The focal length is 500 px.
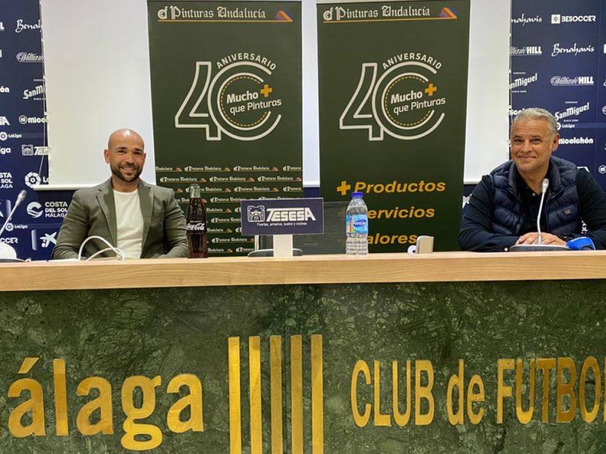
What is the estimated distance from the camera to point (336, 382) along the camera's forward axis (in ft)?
4.26

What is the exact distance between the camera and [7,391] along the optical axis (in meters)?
1.24

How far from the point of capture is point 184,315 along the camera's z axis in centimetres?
127

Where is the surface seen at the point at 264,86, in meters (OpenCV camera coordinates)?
(-0.22, -0.80, 2.83)

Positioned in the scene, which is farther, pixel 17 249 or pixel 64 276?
pixel 17 249

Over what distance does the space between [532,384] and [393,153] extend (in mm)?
1661

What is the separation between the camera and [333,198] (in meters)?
2.78

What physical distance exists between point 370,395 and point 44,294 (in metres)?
0.87

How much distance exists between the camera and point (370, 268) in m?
1.28

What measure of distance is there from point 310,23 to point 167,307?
9.47 ft

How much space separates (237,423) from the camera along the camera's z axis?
1285 millimetres

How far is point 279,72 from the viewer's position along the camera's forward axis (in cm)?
282

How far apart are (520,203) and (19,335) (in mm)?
1935

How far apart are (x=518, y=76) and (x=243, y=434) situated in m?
3.46

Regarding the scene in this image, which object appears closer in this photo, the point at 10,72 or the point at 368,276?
the point at 368,276

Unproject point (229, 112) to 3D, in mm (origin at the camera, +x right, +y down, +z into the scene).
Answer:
(-414, -648, 2815)

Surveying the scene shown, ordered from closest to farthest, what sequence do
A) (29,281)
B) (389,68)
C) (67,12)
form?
(29,281) → (389,68) → (67,12)

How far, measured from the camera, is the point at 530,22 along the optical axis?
375cm

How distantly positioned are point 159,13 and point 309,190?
1.58m

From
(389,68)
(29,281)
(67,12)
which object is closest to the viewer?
(29,281)

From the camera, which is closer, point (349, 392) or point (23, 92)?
point (349, 392)

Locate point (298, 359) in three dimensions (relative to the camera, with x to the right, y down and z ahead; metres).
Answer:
(-0.01, 0.34, 1.29)

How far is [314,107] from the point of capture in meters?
3.64
